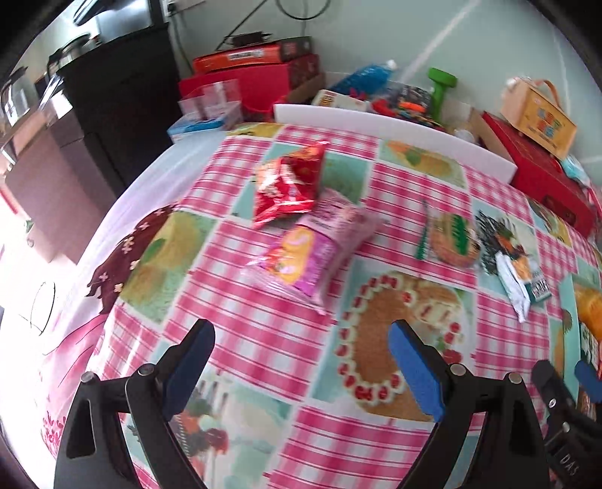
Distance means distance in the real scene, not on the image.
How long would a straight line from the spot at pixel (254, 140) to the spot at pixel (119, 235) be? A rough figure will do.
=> 8 inches.
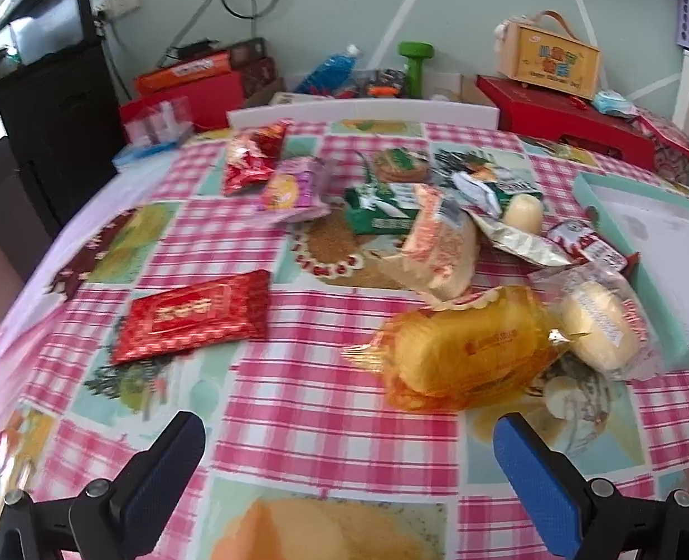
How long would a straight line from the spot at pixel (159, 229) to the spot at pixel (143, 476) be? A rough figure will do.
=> 12 inches.
